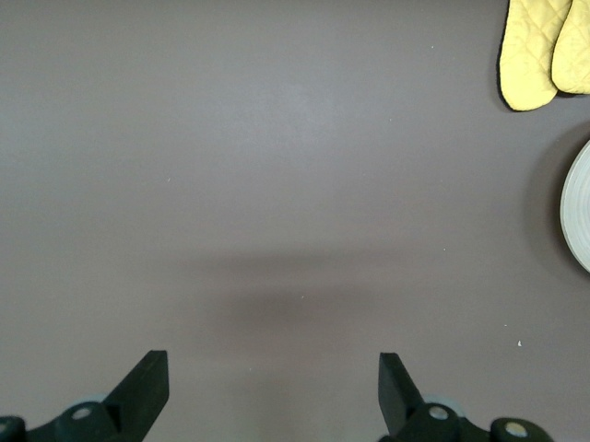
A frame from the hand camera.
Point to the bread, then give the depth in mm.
I can't see the bread here.
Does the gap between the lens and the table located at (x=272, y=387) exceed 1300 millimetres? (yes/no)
No
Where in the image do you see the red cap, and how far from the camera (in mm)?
No red cap in view, so I can't say.
